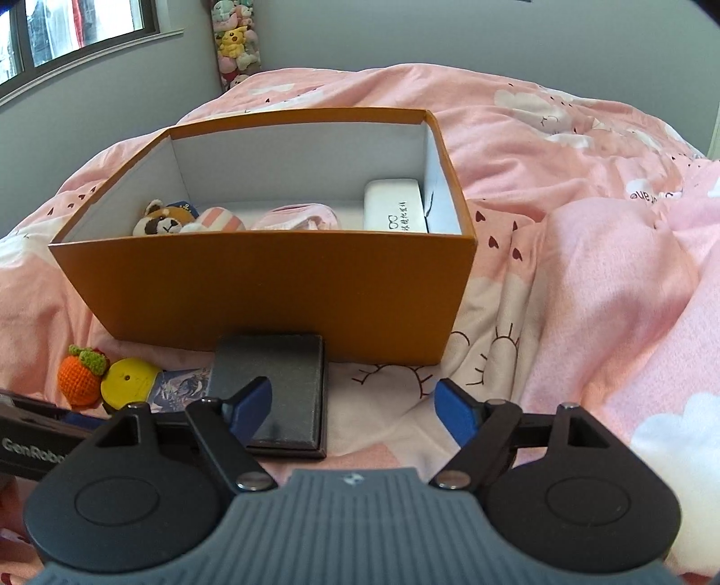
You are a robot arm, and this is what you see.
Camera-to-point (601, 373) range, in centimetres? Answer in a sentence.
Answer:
In this image, the depth of point (601, 373) is roughly 16.3 centimetres.
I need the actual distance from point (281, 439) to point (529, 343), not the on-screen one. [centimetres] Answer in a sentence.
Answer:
The real-world distance between point (281, 439) and point (529, 343) is approximately 17.2 centimetres.
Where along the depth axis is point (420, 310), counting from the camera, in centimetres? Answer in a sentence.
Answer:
The z-distance from the camera to point (420, 310) is 19.8 centimetres.
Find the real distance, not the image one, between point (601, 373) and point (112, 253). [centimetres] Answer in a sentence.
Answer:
From point (601, 373) to point (112, 253) it is 32.0 centimetres.
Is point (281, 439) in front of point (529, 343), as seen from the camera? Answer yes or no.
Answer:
Yes.
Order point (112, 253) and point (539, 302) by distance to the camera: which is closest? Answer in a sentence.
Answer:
In the comparison between point (112, 253) and point (539, 302), the closer to the camera is point (112, 253).
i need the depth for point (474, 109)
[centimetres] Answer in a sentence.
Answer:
Looking through the camera, point (474, 109) is about 42.1 centimetres away.
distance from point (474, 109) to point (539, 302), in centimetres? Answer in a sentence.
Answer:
The distance separating point (474, 109) and point (539, 302) is roughly 35.7 centimetres.
